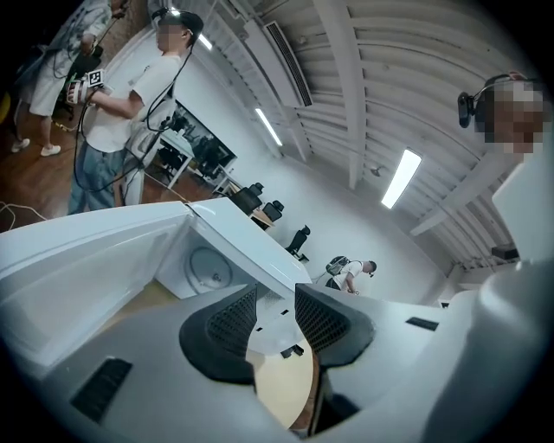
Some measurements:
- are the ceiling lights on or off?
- switched on
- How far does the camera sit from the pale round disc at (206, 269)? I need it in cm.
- The camera is 42 centimetres from the pale round disc at (206, 269).
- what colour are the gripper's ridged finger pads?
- black
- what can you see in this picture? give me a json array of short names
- ["gripper jaws", "white appliance", "people", "ceiling lights", "ceiling beams", "office chairs", "backpack", "cables", "air conditioner"]
